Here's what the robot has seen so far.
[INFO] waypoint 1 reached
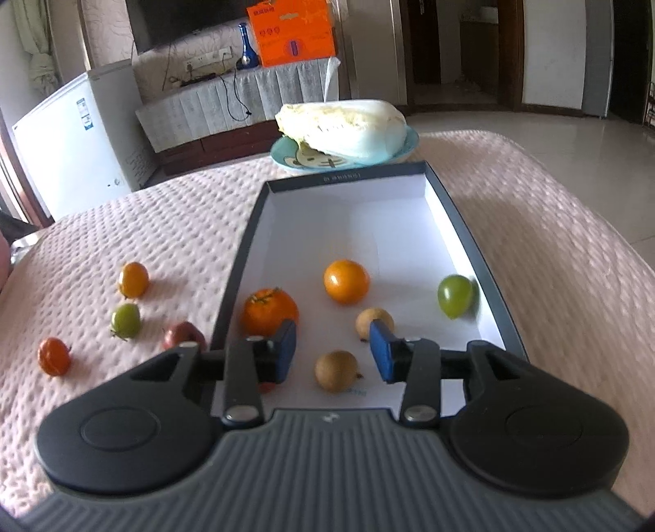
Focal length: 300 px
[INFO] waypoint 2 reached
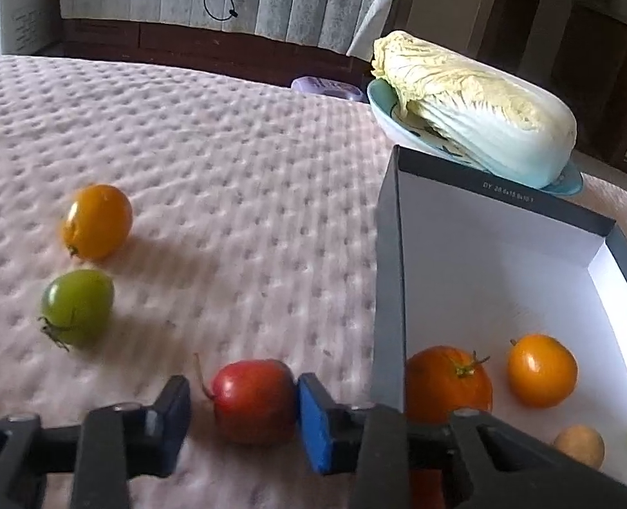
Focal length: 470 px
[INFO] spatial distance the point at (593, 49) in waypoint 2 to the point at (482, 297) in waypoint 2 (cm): 318.9
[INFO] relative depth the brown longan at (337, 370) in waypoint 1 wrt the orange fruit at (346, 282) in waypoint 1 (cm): -4.6
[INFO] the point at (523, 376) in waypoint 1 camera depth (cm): 6.4
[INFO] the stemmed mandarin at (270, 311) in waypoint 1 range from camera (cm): 19.0
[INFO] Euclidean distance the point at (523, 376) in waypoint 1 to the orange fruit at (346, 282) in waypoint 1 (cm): 14.9
